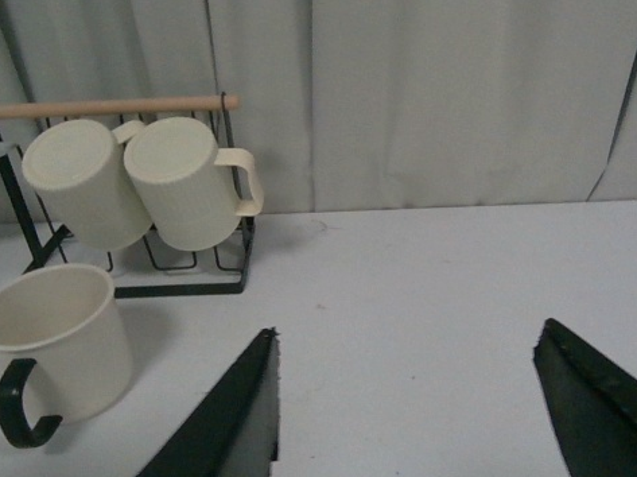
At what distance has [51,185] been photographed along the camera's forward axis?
16.83 inches

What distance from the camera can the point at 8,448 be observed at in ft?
1.300

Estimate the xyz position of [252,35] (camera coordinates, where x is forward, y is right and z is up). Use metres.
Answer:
(0.504, -0.063, 0.193)

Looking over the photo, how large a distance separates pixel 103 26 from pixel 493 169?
44.0 centimetres

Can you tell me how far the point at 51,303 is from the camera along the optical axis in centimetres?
43.9

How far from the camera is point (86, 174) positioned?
43.1cm

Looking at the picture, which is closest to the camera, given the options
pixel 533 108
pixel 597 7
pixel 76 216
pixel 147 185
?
pixel 147 185

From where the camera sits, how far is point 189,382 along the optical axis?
1.449 feet

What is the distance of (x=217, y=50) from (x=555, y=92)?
349mm

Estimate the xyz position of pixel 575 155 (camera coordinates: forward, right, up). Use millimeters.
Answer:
(600, 296, 95)

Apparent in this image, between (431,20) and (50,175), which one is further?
(431,20)

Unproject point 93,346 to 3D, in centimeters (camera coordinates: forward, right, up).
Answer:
(38.2, -15.6, -7.5)

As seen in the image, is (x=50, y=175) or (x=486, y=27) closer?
(x=50, y=175)

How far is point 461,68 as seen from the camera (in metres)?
0.529

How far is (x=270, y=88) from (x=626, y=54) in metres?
0.362

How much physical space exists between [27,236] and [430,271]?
0.411m

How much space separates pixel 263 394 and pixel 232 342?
0.403 meters

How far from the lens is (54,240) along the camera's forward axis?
59.4 cm

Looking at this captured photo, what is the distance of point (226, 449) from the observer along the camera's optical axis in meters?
0.071

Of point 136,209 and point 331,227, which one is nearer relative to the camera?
point 136,209

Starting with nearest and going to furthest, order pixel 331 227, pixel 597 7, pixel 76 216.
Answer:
pixel 76 216
pixel 597 7
pixel 331 227

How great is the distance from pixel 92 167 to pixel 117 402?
18.6 centimetres

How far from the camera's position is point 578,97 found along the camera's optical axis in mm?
549
